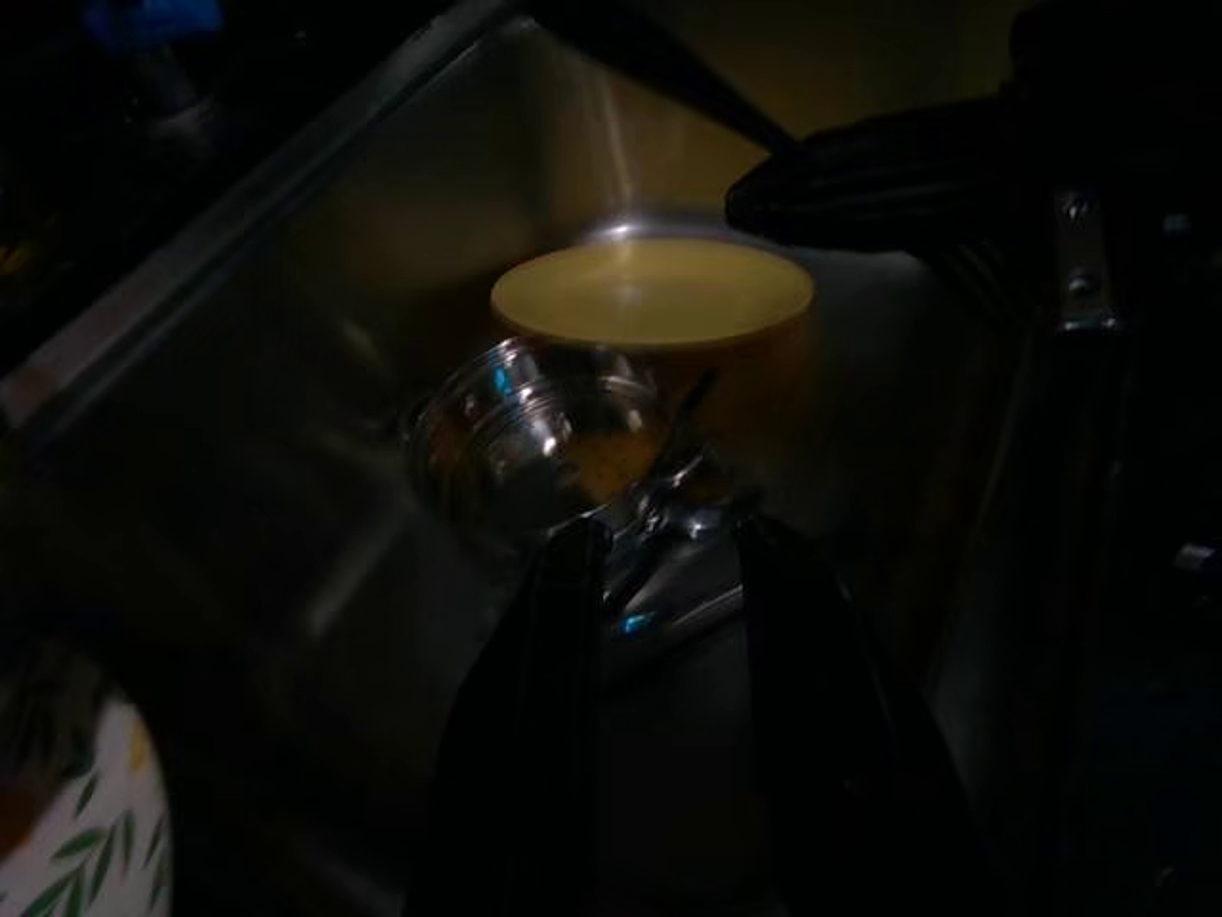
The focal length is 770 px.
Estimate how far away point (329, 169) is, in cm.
42.7
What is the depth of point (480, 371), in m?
0.471
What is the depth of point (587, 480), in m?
0.486
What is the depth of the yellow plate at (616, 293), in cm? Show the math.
Actual span: about 21.3 cm
Opposite edges: (493, 293), (812, 293)
Span in pixels = 812 - 493 = 319 px
Depth = focal length * actual span / span in pixels = 770 * 21.3 / 319 = 51.4 cm
